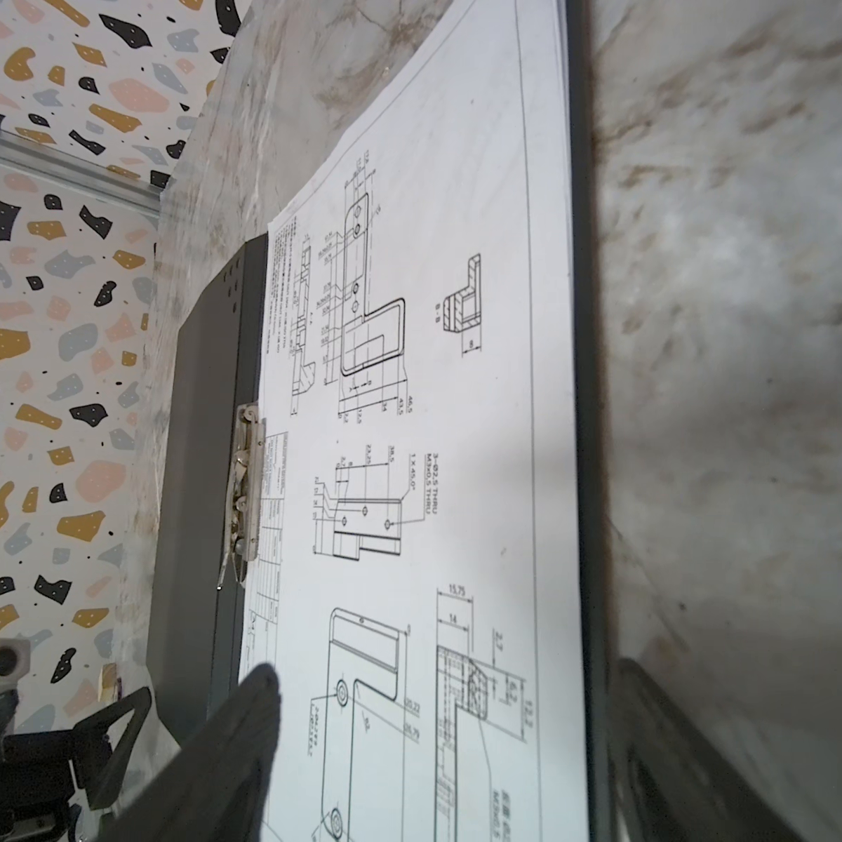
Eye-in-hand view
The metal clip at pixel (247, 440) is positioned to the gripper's left.
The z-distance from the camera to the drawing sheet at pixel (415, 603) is 5.8 inches.
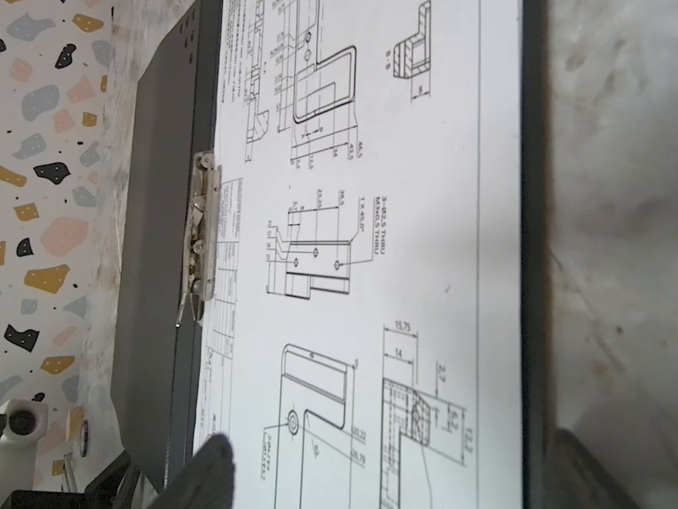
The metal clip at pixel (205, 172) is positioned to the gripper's left.
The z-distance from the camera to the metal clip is 10.9 inches.
